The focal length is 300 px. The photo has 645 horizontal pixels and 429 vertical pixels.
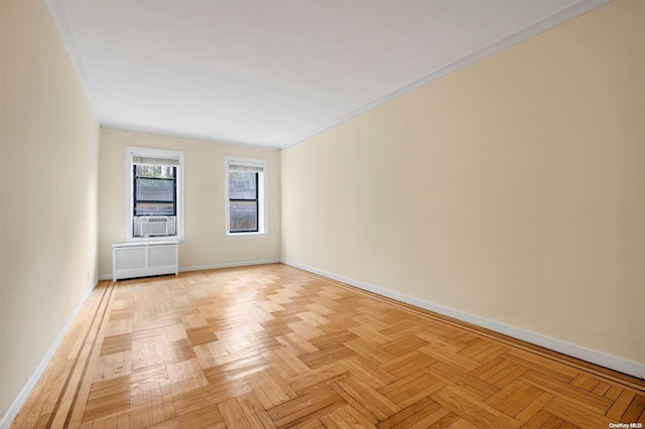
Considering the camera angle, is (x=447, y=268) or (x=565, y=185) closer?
(x=565, y=185)

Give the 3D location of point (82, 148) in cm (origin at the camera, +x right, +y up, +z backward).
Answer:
(-286, 79, -352)

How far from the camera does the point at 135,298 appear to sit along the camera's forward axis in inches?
155

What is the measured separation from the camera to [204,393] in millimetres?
1855

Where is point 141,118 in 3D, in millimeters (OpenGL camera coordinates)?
(-2860, 1522, -4668)

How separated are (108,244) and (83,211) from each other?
68.5 inches

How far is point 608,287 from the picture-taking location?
2.14 metres

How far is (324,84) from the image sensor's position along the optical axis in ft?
11.6

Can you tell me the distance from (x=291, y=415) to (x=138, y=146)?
5443mm

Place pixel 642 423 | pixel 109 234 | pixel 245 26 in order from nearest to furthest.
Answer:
pixel 642 423 < pixel 245 26 < pixel 109 234

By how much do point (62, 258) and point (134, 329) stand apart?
3.05 ft

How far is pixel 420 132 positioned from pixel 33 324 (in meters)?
3.87

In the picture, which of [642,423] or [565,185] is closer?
[642,423]

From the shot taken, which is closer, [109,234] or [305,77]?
[305,77]

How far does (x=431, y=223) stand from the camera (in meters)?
3.38

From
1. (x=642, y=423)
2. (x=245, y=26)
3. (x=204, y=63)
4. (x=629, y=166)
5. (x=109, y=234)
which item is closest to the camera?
(x=642, y=423)

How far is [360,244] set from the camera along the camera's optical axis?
14.6 feet

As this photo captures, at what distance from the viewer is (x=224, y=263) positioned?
618 cm

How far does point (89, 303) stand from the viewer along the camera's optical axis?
3.69 metres

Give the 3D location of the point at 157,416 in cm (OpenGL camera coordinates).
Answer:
(-91, -112, -164)

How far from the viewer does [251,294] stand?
13.5 feet

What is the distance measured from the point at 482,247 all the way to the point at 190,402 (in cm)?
275

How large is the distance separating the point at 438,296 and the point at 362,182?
191 centimetres
